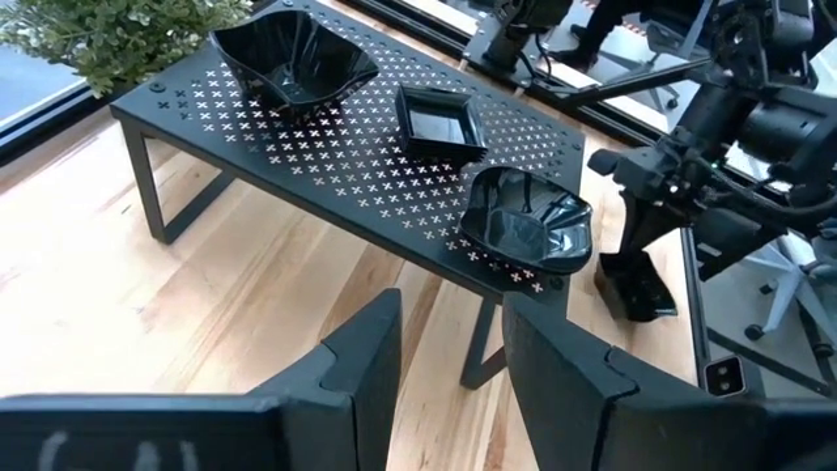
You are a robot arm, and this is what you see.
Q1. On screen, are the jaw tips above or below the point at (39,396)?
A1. In the photo, the jaw tips are above the point at (39,396).

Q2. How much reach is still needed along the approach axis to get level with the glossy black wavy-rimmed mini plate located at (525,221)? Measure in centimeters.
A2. The forward offset of the glossy black wavy-rimmed mini plate located at (525,221) from the gripper's fingertips along the tool axis is 18.6 cm.

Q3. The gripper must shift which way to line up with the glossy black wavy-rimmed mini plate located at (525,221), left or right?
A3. For alignment with the glossy black wavy-rimmed mini plate located at (525,221), the direction of travel is right.

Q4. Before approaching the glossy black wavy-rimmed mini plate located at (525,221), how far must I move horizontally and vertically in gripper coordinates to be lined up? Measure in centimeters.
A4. In the gripper's own frame, pointing the fingers straight at the glossy black wavy-rimmed mini plate located at (525,221) calls for a shift of 6.1 cm right and 3.4 cm down.

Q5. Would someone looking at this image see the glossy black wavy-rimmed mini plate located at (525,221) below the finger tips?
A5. No.

